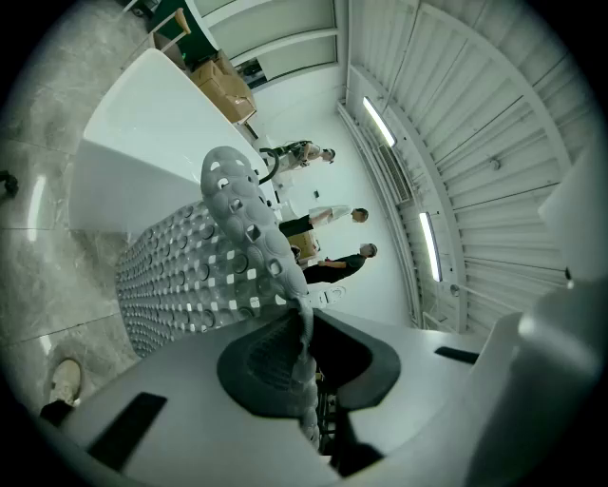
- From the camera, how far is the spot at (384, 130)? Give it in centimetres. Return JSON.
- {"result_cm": 190}
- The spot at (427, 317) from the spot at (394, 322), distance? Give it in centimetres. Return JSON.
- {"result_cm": 85}
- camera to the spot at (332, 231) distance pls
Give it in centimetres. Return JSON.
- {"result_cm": 331}
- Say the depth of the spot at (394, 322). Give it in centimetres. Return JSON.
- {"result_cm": 309}
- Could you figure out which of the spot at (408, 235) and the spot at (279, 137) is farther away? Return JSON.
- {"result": "spot at (279, 137)"}
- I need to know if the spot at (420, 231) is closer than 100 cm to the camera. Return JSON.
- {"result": false}
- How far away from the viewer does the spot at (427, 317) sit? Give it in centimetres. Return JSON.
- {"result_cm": 250}
